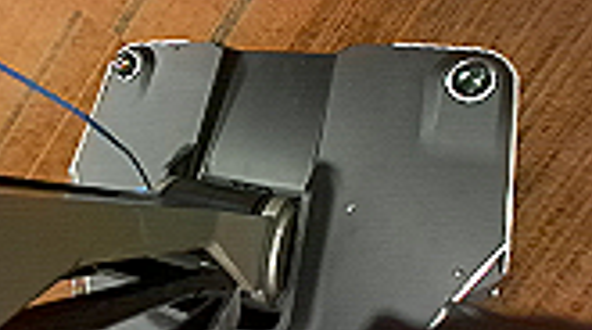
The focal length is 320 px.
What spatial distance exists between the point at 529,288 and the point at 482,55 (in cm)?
42.8

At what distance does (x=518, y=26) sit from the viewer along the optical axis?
2.056ft

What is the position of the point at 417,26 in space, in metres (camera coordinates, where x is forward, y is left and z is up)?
(0.686, -0.257, 0.293)

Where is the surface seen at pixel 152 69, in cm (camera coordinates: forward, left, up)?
(54.7, 24.3, 16.2)

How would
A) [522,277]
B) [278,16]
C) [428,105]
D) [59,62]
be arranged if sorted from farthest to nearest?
[59,62]
[278,16]
[522,277]
[428,105]

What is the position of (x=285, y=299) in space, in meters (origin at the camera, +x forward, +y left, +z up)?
(0.375, 0.012, -0.156)

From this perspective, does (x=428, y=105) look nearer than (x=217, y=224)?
No

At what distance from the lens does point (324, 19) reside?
2.484 feet

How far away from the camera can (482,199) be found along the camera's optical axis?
373 millimetres

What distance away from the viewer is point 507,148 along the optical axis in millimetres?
378

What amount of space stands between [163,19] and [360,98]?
726mm

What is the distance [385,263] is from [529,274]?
1.219 ft

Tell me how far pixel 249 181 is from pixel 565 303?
0.572 metres

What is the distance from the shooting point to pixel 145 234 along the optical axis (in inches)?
7.44

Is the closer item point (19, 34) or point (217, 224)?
point (217, 224)

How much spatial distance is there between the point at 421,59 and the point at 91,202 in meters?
0.409

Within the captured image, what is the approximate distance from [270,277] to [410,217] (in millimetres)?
178

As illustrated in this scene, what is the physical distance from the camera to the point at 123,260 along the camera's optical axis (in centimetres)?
19.6

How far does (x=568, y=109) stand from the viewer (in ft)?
1.901

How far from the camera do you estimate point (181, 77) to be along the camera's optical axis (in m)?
0.526

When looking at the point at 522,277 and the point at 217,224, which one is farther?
the point at 522,277

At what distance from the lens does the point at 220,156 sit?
0.499m

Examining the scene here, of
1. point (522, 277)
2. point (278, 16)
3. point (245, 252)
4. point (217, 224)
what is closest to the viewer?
point (217, 224)
